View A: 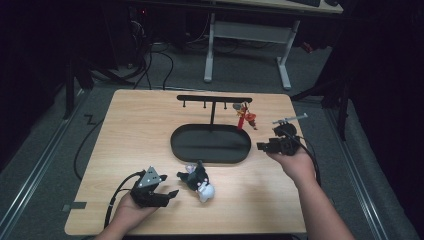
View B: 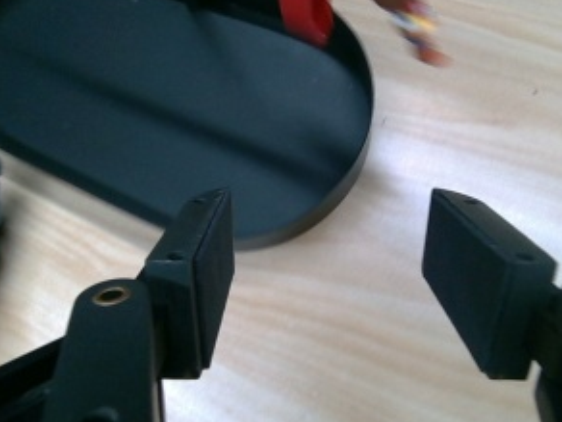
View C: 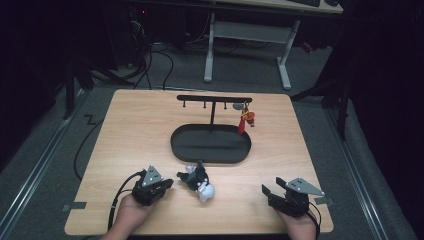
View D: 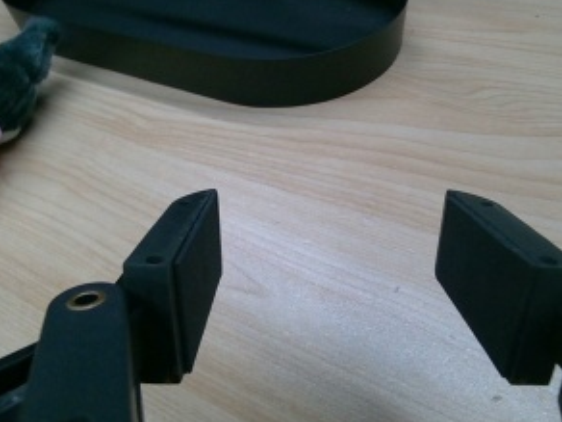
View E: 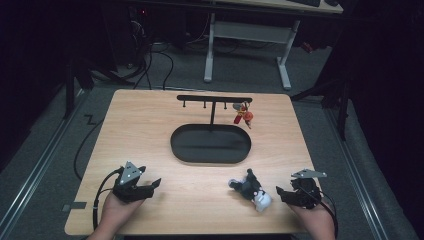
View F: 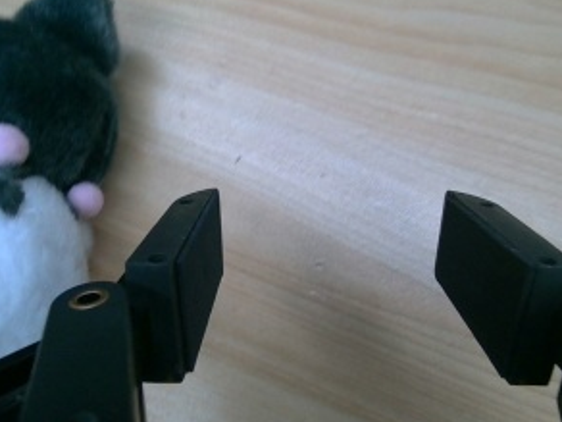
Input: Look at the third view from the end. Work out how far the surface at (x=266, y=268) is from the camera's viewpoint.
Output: approximately 6.5 inches
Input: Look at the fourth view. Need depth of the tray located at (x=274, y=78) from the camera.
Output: approximately 8.4 inches
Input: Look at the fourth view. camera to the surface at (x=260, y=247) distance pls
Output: approximately 6.8 inches
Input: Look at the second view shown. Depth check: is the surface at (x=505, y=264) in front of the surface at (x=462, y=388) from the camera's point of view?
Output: yes
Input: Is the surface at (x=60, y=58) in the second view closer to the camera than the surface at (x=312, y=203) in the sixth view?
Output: no
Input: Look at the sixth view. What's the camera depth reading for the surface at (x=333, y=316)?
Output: approximately 5.2 inches
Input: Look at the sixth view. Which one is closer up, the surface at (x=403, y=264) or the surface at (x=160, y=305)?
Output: the surface at (x=160, y=305)
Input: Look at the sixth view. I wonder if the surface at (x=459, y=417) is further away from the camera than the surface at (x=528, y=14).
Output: no
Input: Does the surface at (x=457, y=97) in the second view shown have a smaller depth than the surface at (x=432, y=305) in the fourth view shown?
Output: no
